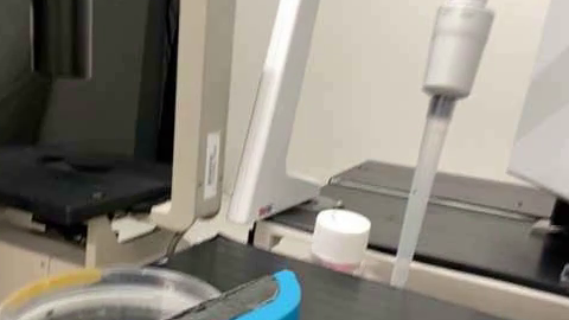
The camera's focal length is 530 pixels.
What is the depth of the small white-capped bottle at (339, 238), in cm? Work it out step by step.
Real size ≈ 3.9 cm
Endpoints: (313, 232), (366, 246)
Size in pixels = √((366 − 313)² + (246 − 232)²) = 55 px
Depth = focal length × real size ÷ size in pixels = 530 × 3.9 ÷ 55 = 37.6 cm
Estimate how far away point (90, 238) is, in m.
0.409
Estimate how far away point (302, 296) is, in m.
0.313
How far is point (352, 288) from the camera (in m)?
0.334
